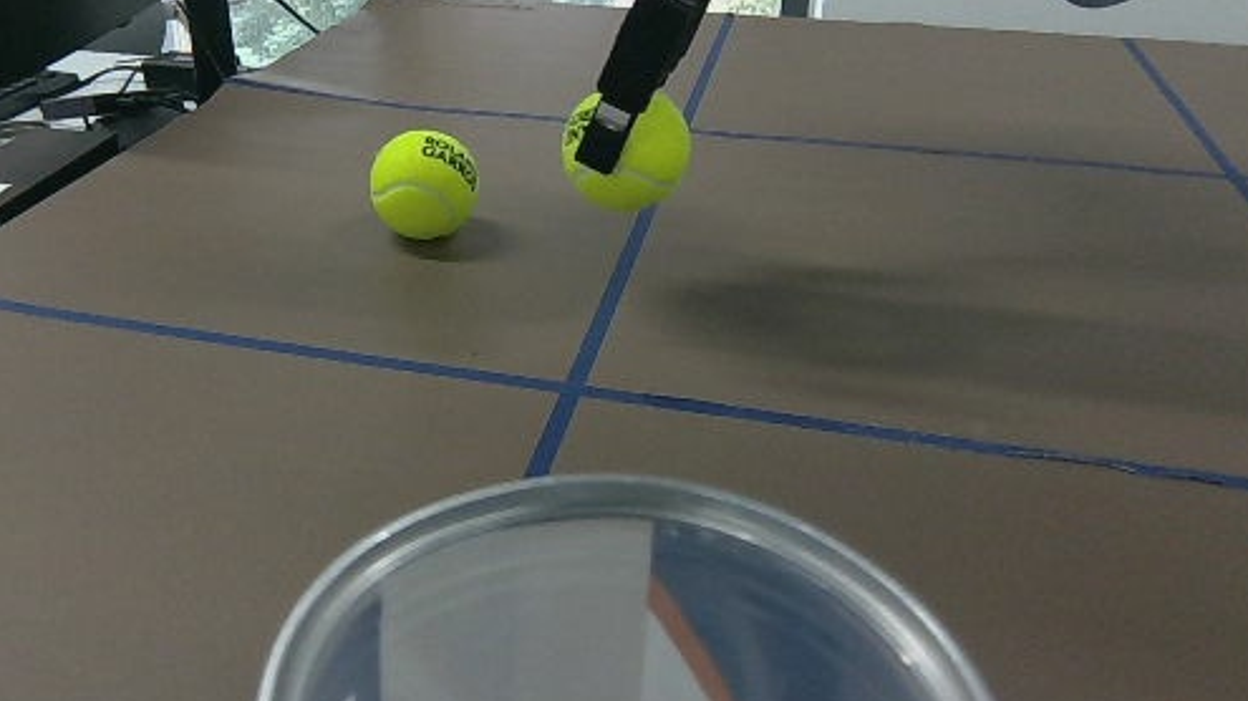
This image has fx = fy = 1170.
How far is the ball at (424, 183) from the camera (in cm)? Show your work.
True span: about 6.7 cm
Edges: (424, 129), (424, 238)
Apparent span = 238 - 129 = 109 px
Depth = focal length * true span / apparent span = 1170 * 6.7 / 109 = 71.9 cm
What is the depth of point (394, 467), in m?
0.52
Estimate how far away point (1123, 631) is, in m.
0.43
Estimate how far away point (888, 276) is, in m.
0.70
